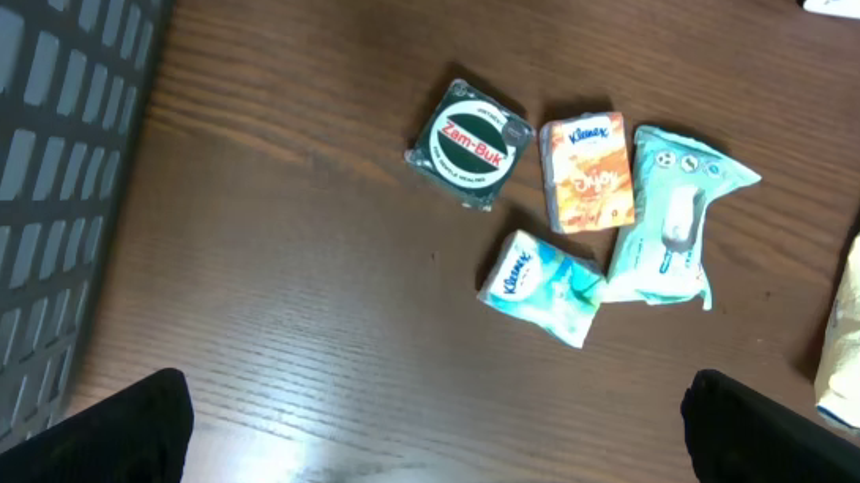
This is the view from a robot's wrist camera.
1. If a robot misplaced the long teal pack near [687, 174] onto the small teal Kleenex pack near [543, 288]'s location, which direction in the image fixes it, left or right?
right
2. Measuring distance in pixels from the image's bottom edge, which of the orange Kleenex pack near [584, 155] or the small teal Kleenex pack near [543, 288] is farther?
the orange Kleenex pack
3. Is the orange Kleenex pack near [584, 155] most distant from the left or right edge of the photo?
left
